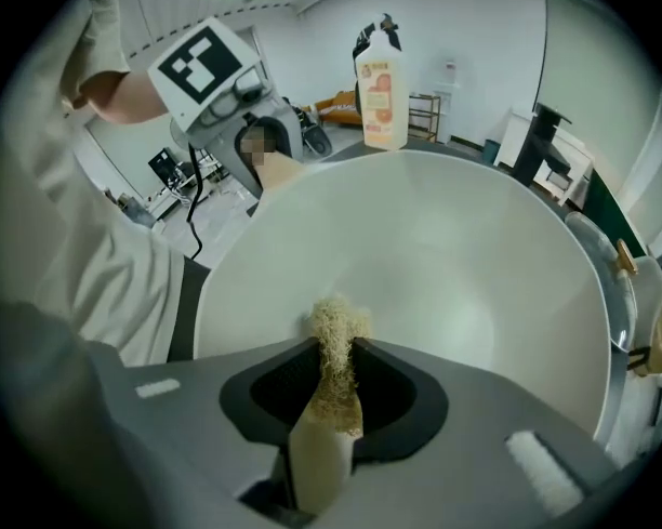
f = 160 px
Which has more distance from the camera: the spot at pixel <347, 131> or the spot at pixel <249, 200>? Answer: spot at pixel <347, 131>
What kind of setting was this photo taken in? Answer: An indoor room with pale walls
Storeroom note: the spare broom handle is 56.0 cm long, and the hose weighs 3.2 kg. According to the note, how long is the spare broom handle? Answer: 56.0 cm
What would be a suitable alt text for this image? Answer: A gripper holds a bristly tan brush over a large pale bowl in a bright room.
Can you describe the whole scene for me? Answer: A gripper holds a brush-like tool with tan, fibrous bristles over a large, pale, round bowl or pan. Behind it stand a bottle with an orange-and-pink label and another device bearing a black-and-white marker, with a person in light clothing on the left. The background shows a room with pale walls and some furniture.
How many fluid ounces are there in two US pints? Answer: There are 32 US fluid ounces in two US pints.
For the spot at pixel <242, 202> and the spot at pixel <355, 154>, which is farther from the camera? Answer: spot at pixel <242, 202>
please estimate depth for the scrubber located at <335, 346>
[millimetres] Digits only. Answer: 100
